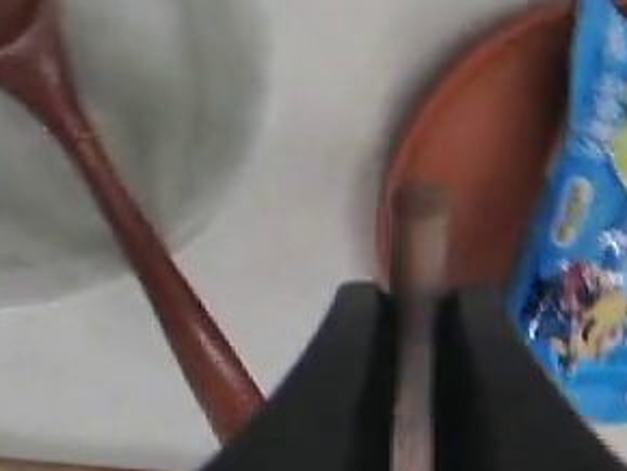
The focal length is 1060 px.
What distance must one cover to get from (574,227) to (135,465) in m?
0.176

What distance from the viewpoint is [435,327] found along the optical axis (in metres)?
0.110

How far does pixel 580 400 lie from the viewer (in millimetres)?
337

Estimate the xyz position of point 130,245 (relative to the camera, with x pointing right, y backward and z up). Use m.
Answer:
(-0.044, -0.267, -0.002)

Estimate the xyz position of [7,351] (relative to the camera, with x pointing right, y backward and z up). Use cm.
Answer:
(-9.3, -34.4, -3.4)

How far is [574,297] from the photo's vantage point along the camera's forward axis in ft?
1.040

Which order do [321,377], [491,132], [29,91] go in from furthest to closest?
[491,132] → [29,91] → [321,377]

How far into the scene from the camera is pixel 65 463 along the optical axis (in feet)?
1.231

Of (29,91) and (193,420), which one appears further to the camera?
(193,420)

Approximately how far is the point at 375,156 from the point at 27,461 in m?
0.150

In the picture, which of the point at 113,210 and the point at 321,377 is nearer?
the point at 321,377

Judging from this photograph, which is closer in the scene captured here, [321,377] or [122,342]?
[321,377]

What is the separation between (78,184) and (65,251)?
0.069ft

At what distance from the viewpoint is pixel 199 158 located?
27.8 cm

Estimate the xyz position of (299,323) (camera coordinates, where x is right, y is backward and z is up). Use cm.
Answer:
(-0.5, -37.7, -3.0)

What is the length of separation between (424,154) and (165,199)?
10.1 centimetres

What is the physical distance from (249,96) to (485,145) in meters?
0.113

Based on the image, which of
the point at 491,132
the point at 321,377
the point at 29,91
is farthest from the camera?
the point at 491,132

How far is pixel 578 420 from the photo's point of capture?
8.9 cm

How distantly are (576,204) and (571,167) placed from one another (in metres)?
0.011

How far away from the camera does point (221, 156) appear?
10.75 inches

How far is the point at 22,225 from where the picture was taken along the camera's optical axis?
0.287 meters

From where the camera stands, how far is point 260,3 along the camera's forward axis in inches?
9.93
